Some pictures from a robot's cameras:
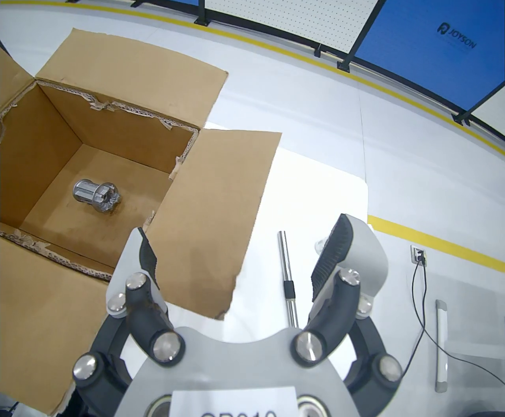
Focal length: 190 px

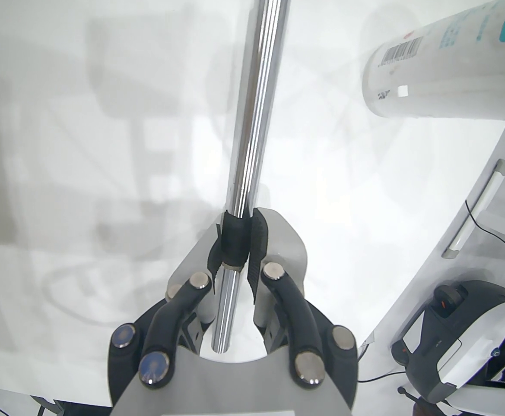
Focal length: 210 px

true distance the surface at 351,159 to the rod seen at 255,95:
0.08 m.
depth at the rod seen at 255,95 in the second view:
0.10 m.
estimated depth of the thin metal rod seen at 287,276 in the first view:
0.37 m.
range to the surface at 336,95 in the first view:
1.67 m.
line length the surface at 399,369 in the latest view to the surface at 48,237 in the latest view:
1.74 m.
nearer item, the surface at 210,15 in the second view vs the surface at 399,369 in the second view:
The surface at 210,15 in the second view.
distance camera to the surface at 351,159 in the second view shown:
0.14 m.
